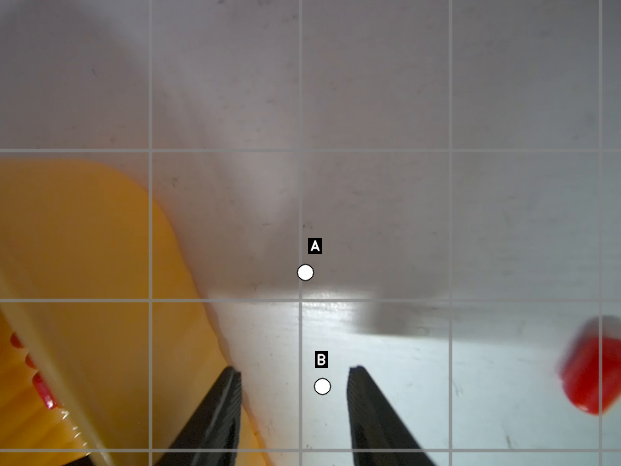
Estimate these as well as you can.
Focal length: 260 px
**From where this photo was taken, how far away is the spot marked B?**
roughly 12.4 cm

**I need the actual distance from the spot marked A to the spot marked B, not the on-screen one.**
roughly 5.5 cm

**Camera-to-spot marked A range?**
roughly 10.7 cm

